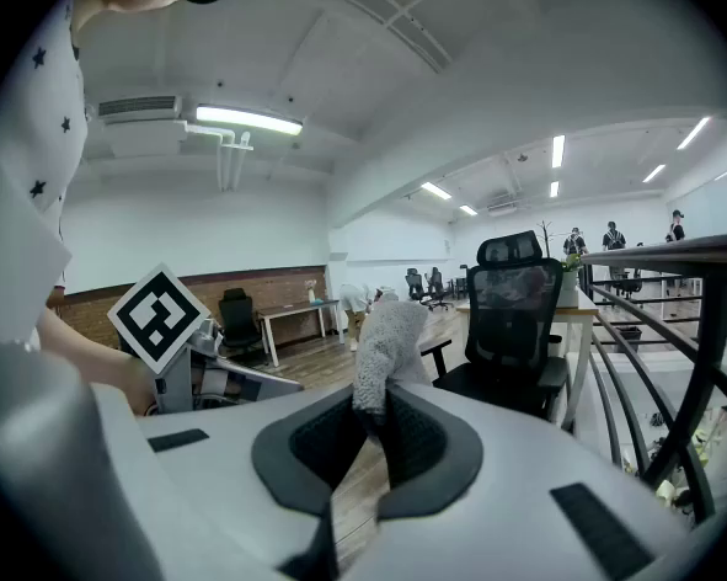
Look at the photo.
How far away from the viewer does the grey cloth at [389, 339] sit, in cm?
About 10.9 cm
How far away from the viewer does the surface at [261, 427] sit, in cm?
About 5.4 cm
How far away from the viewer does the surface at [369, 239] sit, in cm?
About 420.0 cm
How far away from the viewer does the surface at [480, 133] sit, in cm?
About 126.9 cm
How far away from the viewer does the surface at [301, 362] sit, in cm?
About 241.6 cm
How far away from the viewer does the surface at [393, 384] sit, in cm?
About 9.1 cm
